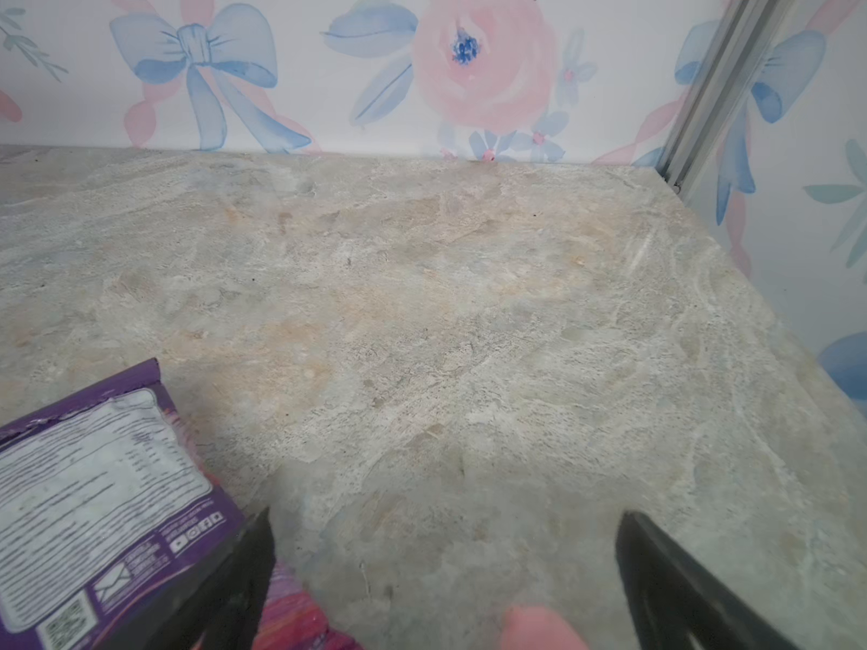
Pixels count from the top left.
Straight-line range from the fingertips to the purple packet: 0.13 m.
